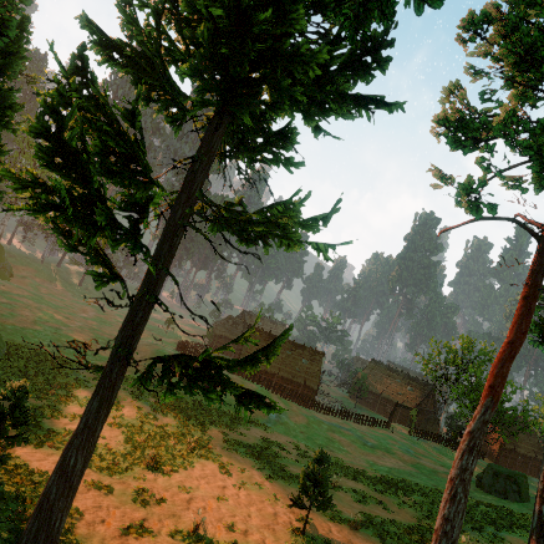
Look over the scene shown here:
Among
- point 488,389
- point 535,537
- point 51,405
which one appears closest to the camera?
point 535,537

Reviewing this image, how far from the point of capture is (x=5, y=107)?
49.1 ft

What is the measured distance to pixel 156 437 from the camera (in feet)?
81.3

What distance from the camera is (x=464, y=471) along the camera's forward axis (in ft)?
48.3

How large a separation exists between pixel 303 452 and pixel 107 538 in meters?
21.7

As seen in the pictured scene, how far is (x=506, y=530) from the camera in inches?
1000

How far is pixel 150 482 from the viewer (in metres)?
19.3

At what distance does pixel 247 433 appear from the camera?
107 ft

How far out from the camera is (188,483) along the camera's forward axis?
67.0ft

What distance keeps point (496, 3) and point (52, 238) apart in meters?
74.4

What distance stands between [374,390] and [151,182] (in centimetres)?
6763

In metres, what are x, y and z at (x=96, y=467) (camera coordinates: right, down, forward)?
(-8.14, 8.94, 18.89)

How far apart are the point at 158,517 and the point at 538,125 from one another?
20378 mm

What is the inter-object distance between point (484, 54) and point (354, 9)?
7187mm

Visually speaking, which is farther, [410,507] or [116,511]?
[410,507]

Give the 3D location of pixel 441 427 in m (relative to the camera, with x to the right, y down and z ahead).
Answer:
(24.73, 22.56, 60.61)

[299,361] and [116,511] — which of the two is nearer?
[116,511]

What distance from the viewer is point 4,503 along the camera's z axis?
1351 centimetres

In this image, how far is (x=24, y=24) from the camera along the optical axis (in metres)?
14.9

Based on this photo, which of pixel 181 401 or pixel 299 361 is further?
pixel 299 361

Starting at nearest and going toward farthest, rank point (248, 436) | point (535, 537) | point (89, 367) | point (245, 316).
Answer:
point (535, 537), point (89, 367), point (248, 436), point (245, 316)

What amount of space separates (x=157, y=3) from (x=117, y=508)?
1813cm

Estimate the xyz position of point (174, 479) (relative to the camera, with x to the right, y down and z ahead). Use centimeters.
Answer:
(-484, 1018, 2033)
